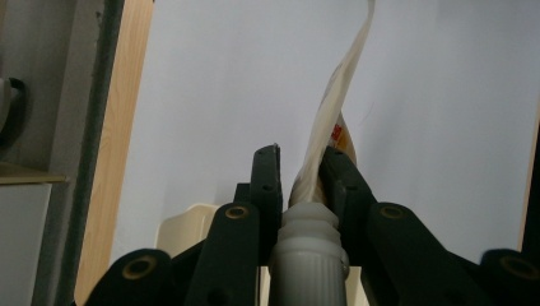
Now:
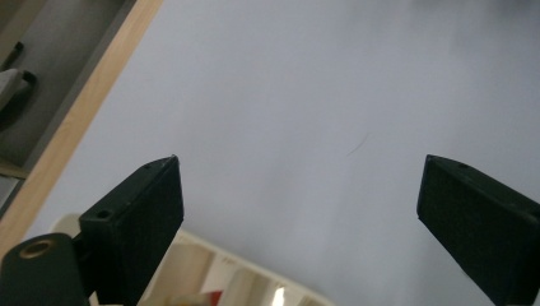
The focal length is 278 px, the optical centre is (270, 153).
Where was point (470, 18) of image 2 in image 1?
out of view
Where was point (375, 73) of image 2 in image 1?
[371, 46]
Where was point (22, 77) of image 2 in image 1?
[10, 85]
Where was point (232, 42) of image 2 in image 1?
[236, 37]
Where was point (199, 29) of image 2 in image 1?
[200, 28]
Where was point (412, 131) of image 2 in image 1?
[410, 95]
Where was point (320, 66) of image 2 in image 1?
[322, 48]
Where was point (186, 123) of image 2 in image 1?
[216, 120]
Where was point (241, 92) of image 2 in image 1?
[257, 84]
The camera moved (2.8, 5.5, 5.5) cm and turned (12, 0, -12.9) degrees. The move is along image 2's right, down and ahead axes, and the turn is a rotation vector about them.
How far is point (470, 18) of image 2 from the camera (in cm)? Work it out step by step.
Match in image 1: out of view, so can't triangulate
Estimated depth: about 26.6 cm
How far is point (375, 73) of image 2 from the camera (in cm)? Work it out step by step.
Match in image 1: (371, 46)
Lens distortion: small
Corrected for the turn = (371, 46) rotated by (-12, 0, 12.9) degrees = (380, 132)
Shift in y = 132 - 73 = 59 px
Pixels from centre = 132 - 153 = -21 px
Depth = (focal length * move down - pixels from centre * move ahead) / shift = (278 * 5.5 - (-21) * 5.5) / 59 = (1529 - (-115.5)) / 59 = 1644.5 / 59 = 27.9 cm
